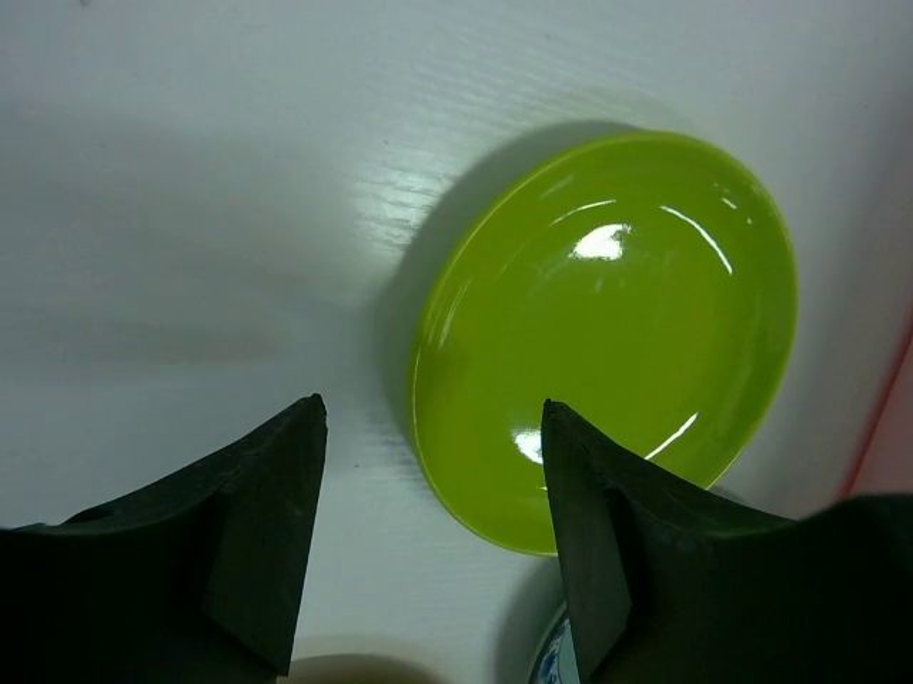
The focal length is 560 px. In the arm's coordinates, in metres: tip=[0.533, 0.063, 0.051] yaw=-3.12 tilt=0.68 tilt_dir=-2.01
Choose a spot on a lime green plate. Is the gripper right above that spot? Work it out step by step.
Lime green plate: at (622, 288)
Spot straight below the gripper: (411, 381)
Gap right in the picture ≈ 0.077 m
Gap up in the picture ≈ 0.023 m
Picture right, in the arm's axes = (cos(yaw), sin(yaw)) = (cos(-3.12), sin(-3.12)) = (-1.000, -0.022)
Picture up, in the arm's axes = (-sin(yaw), cos(yaw)) = (0.022, -1.000)
Move = gap right × picture right + gap up × picture up = 0.077 × (-1.000, -0.022) + 0.023 × (0.022, -1.000) = (-0.076, -0.025) m
Target = tip + move = (0.533, 0.063) + (-0.076, -0.025) = (0.457, 0.038) m
Distance to move = √((-0.076)² + (-0.025)²) = 0.080 m
Lined up (within 0.02 m)? 0.080 ≥ 0.02, so no
